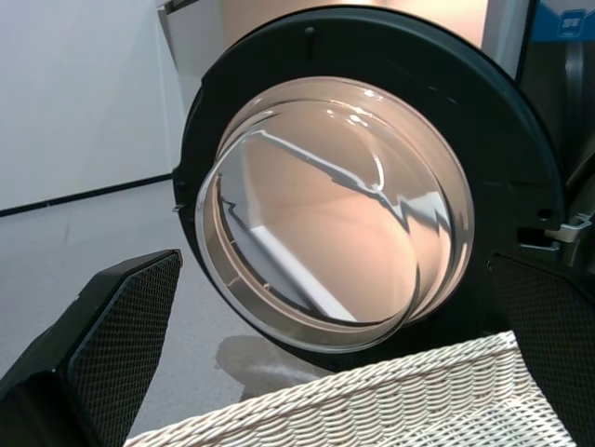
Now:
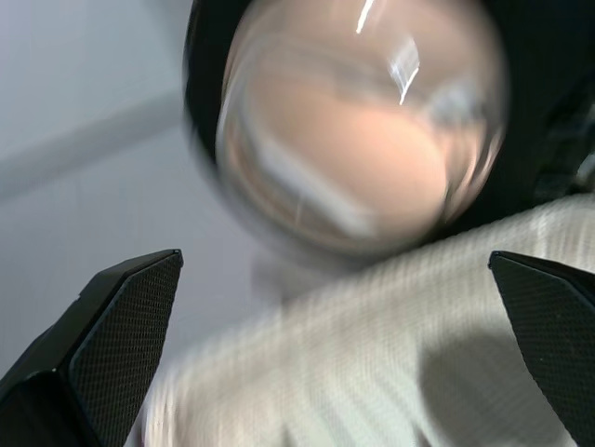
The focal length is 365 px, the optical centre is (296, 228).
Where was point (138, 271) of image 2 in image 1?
on the gripper
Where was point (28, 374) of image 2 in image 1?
on the gripper
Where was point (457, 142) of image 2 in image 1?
[424, 247]
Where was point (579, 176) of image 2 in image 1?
hidden
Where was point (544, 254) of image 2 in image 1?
[509, 375]
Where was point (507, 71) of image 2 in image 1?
[473, 186]
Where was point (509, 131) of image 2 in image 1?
[475, 243]
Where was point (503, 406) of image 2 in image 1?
out of view
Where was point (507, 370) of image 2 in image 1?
out of view
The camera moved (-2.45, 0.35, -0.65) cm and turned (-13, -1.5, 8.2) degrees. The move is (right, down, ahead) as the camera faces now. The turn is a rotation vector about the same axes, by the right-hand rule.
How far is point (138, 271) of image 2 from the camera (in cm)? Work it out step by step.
Same point in image 1: it moves with the camera, so can't triangulate
Depth by eye ≈ 8.8 cm
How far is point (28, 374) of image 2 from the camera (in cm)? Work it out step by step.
Same point in image 1: it moves with the camera, so can't triangulate
Depth by eye ≈ 5.8 cm
